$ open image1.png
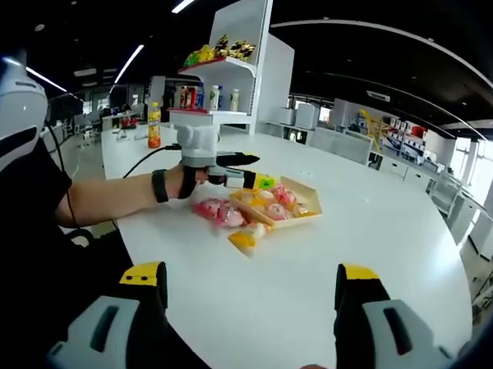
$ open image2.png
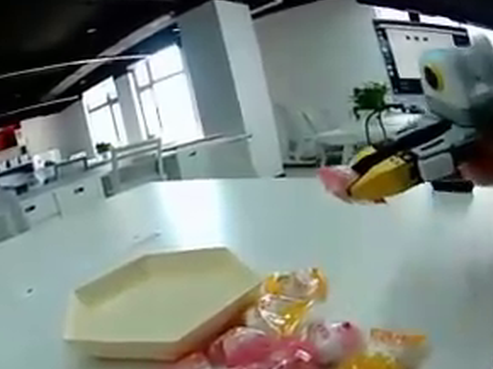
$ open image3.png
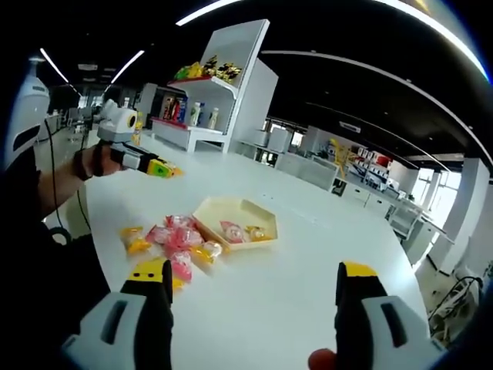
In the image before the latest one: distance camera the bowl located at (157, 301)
About 14.6 inches.
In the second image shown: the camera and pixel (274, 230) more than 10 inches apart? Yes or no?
Yes.
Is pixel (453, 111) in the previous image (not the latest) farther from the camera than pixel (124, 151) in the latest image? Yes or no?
Yes.
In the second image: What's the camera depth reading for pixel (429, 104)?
About 12.9 inches.
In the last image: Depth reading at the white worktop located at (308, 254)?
About 14.1 inches.
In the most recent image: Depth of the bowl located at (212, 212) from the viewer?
About 16.1 inches.
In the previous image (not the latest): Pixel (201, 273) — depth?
About 16.5 inches.
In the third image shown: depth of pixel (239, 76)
About 42.3 inches.
